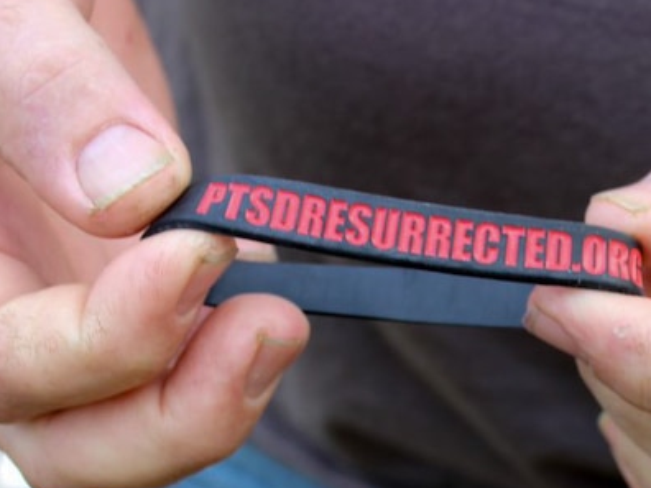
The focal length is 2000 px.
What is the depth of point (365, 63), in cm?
43.6
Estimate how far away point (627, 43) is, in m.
0.429
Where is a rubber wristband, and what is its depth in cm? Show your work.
Location: (398, 250)
Edge pixels: (152, 225), (640, 280)
Size in the image = sqrt((640 - 152)^2 + (280 - 225)^2) = 491 px
True size ≈ 9.5 cm
Distance = focal length * true size / size in the image = 2000 * 9.5 / 491 = 38.7 cm
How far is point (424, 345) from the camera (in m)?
0.478
